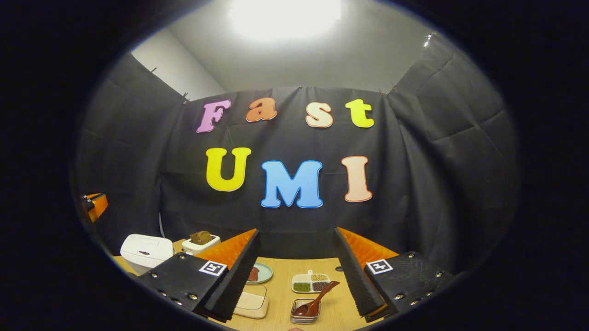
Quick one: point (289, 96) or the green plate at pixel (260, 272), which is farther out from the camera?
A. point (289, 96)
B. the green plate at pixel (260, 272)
A.
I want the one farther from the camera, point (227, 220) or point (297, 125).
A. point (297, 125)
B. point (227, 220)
A.
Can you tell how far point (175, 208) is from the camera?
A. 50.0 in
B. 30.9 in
B.
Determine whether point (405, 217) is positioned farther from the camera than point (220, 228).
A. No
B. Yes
A.
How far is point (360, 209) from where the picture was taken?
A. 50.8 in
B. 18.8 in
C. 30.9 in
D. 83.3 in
C.
